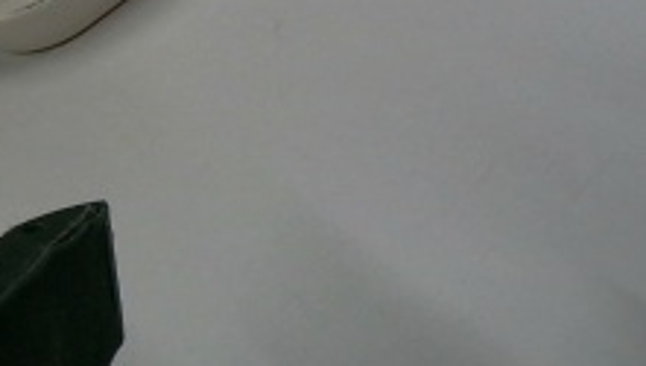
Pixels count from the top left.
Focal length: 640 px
Find the distance between the spot at (536, 247) and the spot at (241, 314). Give it in cm. Just the number.
=> 6.0
Is the spot at (331, 247) more in the foreground than the spot at (95, 177)? Write 1 for yes and 0 for no.
=> 1
distance camera the spot at (206, 136)
Give it in cm. Just the number.
=> 16.1
Can you tell how far the spot at (536, 247) is from the camera, in cm? Just the number.
=> 12.2
I need to know which is nearer the camera, the spot at (434, 297) or the spot at (463, 68).
=> spot at (434, 297)
